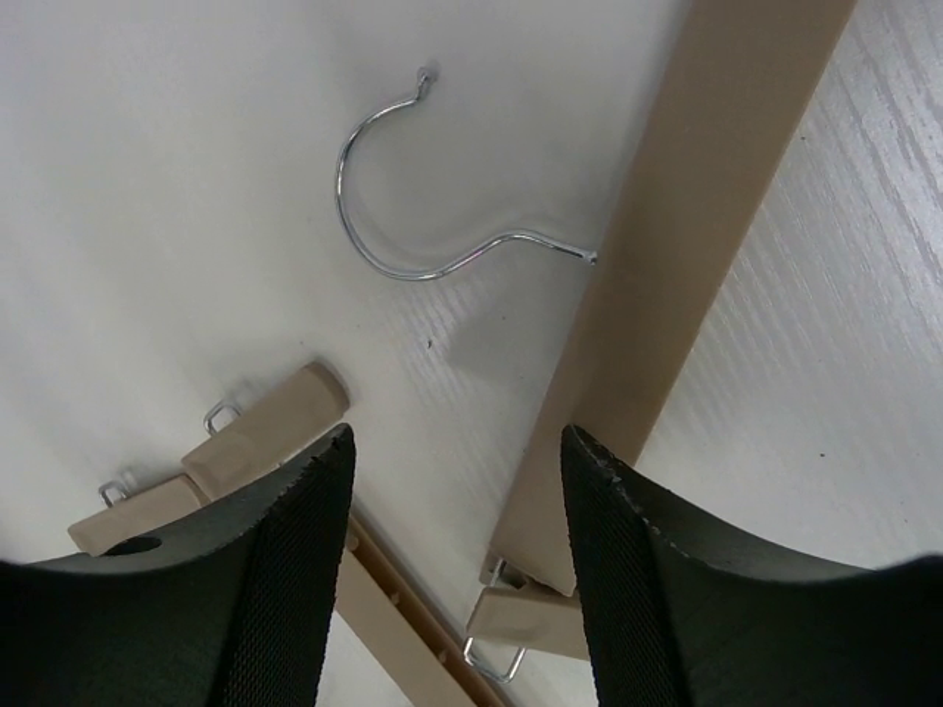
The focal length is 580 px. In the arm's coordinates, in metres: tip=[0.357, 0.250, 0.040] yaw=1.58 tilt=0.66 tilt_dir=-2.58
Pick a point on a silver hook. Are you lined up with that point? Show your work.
Silver hook: at (428, 77)
Where the gripper would land, going straight down: (490, 401)
Gap right in the image: about -0.017 m
Gap up in the image: about 0.087 m
Image right, in the arm's axes = (cos(yaw), sin(yaw)) = (cos(1.58), sin(1.58)) = (-0.009, 1.000)
Image up, in the arm's axes = (-sin(yaw), cos(yaw)) = (-1.000, -0.009)
Move = gap right * image right + gap up * image up = -0.017 * (-0.009, 1.000) + 0.087 * (-1.000, -0.009) = (-0.087, -0.018) m
Goal = tip + move = (0.357, 0.250) + (-0.087, -0.018) = (0.270, 0.232) m
Distance to move = sqrt((-0.087)^2 + (-0.018)^2) = 0.089 m
Lined up (within 0.02 m)? 0.089 >= 0.02, so no
